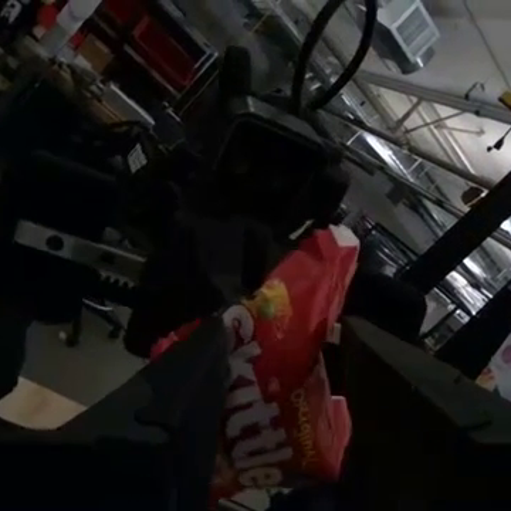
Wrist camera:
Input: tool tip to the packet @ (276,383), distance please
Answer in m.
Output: ~0.012 m
